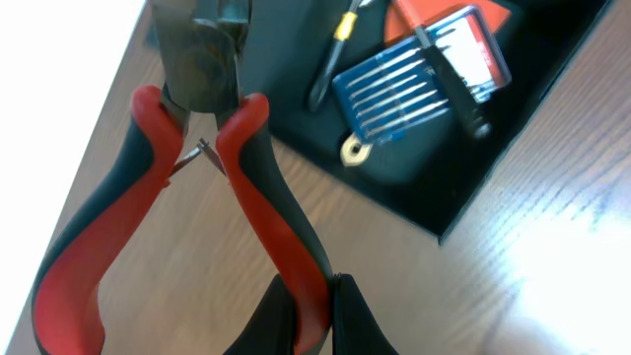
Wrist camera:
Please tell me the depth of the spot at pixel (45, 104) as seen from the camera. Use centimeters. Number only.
39
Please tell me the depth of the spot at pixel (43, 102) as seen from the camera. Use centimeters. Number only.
38
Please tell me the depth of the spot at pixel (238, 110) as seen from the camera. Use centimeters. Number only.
7
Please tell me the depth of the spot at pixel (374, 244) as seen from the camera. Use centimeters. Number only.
33
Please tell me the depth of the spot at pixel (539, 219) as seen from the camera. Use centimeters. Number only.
28
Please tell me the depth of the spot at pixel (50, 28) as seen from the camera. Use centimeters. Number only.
35
